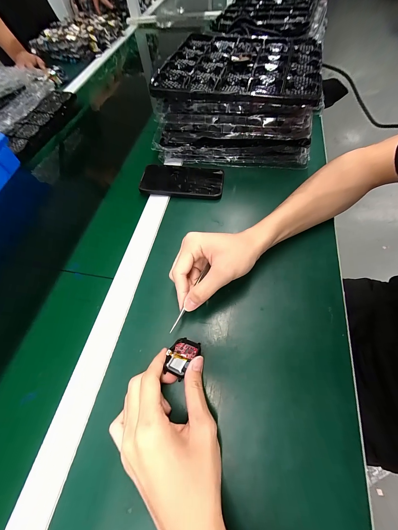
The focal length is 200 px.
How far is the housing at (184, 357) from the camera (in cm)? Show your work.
Edge pixels: (188, 339), (163, 374)
Real size ≈ 5.2 cm
Apparent size = √((188 − 163)² + (374 − 339)²) = 43 px
Depth = focal length × real size / apparent size = 200 × 5.2 / 43 = 24.2 cm
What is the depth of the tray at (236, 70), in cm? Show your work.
Edge pixels: (151, 78), (321, 86)
Real size ≈ 32.2 cm
Apparent size = √((321 − 151)² + (86 − 78)²) = 170 px
Depth = focal length × real size / apparent size = 200 × 32.2 / 170 = 37.9 cm
